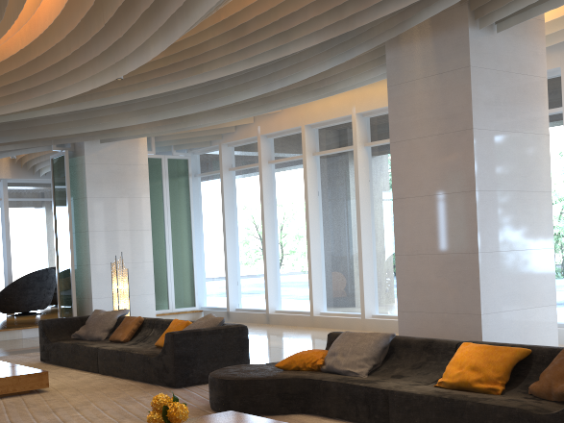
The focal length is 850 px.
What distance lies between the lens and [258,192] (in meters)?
16.5

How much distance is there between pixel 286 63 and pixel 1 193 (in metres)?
14.2

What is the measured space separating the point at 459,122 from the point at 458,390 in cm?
351

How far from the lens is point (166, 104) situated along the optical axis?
44.4ft

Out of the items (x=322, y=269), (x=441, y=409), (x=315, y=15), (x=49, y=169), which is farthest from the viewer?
(x=49, y=169)

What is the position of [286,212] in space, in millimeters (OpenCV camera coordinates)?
(96, 30, 15727)

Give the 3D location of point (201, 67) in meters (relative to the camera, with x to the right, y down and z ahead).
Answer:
(-0.97, -1.76, 10.81)

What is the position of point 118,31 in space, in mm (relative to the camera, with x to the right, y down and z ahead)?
(-1687, -1876, 9329)

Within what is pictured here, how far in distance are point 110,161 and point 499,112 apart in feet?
31.5

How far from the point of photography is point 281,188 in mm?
15870

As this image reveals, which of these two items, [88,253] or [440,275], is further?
[88,253]

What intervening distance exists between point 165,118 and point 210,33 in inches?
153

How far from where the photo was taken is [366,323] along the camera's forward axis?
13.6 metres

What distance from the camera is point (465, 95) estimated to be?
8535 mm

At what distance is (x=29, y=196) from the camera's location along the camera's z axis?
23571 mm

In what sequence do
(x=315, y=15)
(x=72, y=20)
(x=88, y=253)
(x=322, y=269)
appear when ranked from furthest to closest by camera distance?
(x=88, y=253), (x=322, y=269), (x=72, y=20), (x=315, y=15)

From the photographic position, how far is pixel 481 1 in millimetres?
8272

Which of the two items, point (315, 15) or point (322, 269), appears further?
point (322, 269)

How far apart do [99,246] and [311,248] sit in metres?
4.18

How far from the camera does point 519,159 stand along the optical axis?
29.0 ft

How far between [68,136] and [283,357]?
7343 mm

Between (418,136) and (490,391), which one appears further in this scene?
(418,136)

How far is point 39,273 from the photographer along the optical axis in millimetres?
19123
